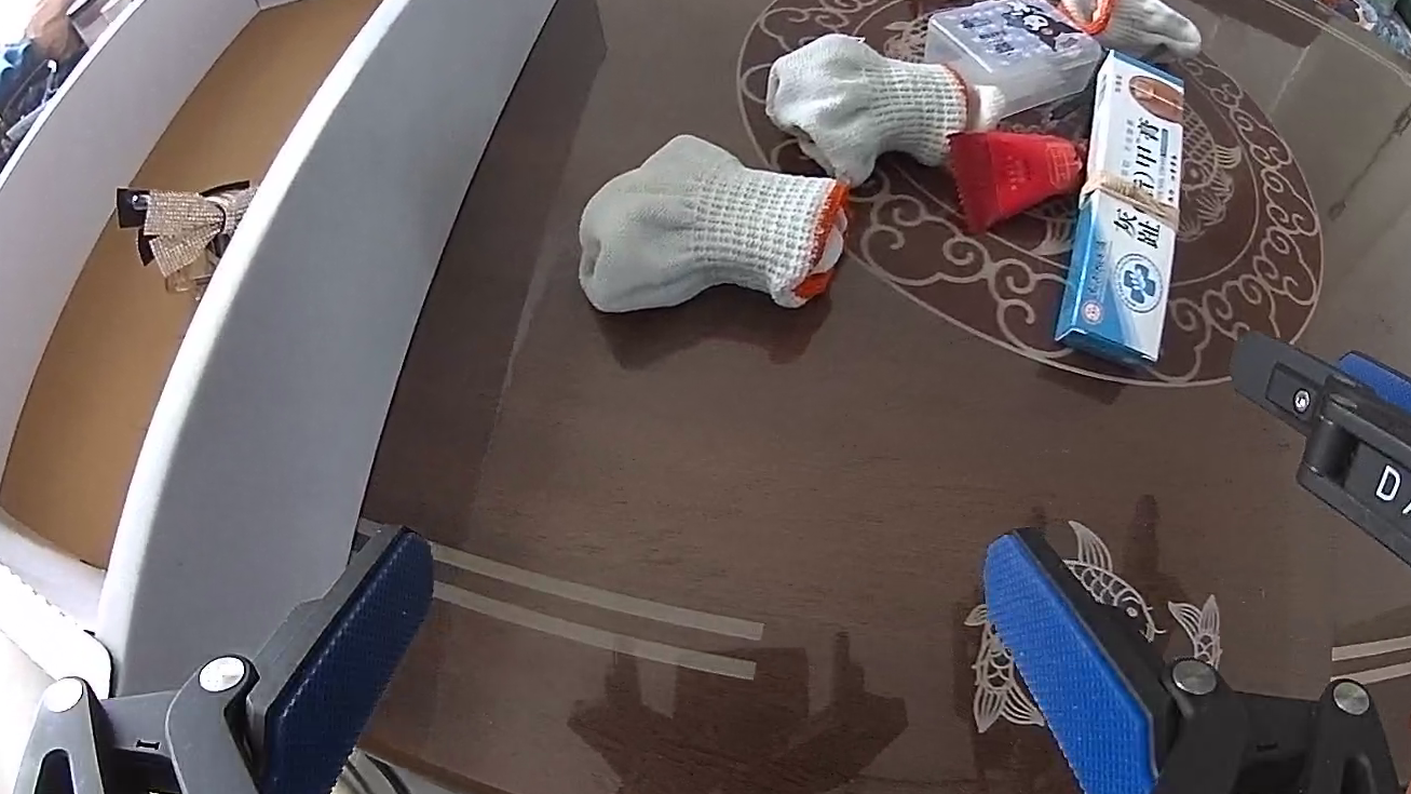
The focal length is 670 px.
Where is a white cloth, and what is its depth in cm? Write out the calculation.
Pixel: (692, 219)
Opposite edges: (579, 225), (843, 218)
Apparent size = √((843 - 579)² + (225 - 218)²) = 264 px
Actual size ≈ 9.6 cm
Distance from the camera = focal length · actual size / apparent size = 670 · 9.6 / 264 = 24.4 cm
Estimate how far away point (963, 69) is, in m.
0.301
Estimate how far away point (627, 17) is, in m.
0.366
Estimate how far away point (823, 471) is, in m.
0.228
